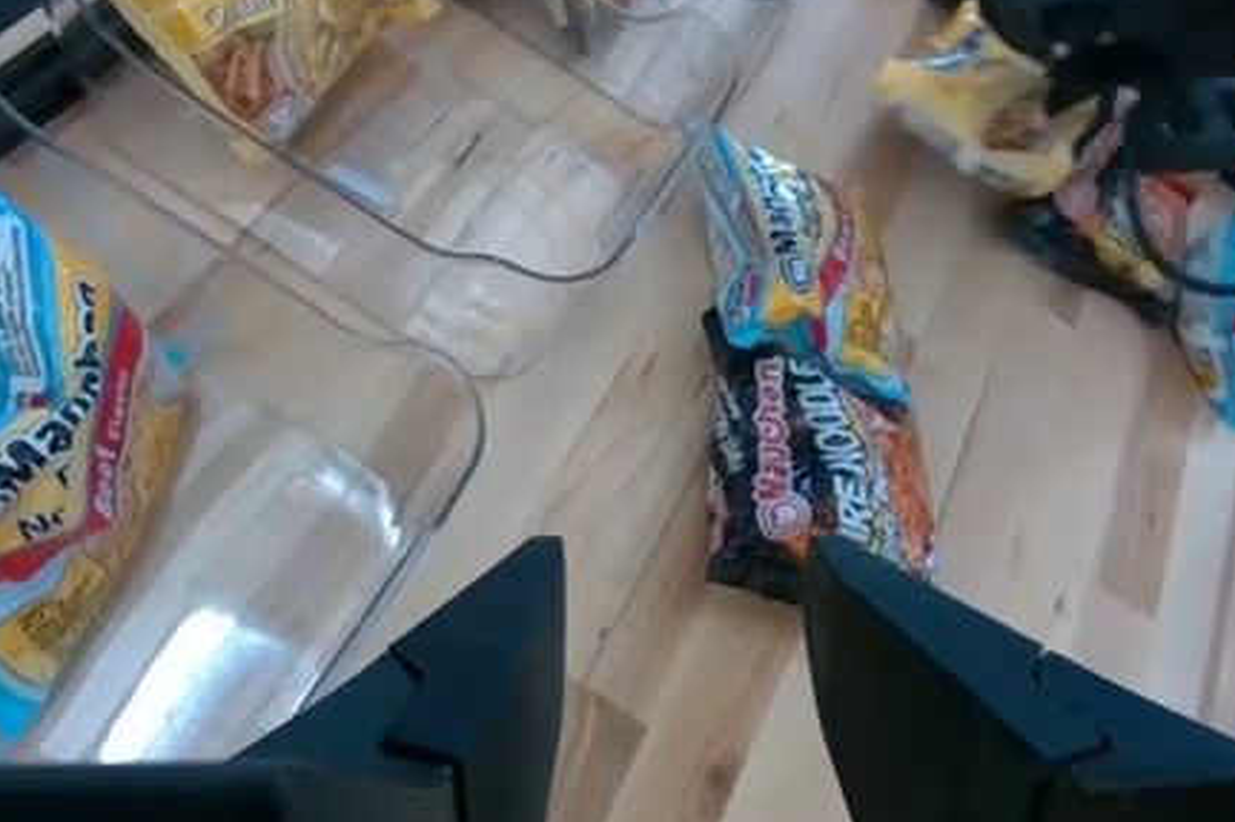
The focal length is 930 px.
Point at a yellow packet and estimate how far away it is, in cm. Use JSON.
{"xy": [964, 93], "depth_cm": 54.5}
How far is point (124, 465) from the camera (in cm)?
30.7
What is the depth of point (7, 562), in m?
0.266
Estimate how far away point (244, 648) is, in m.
0.345
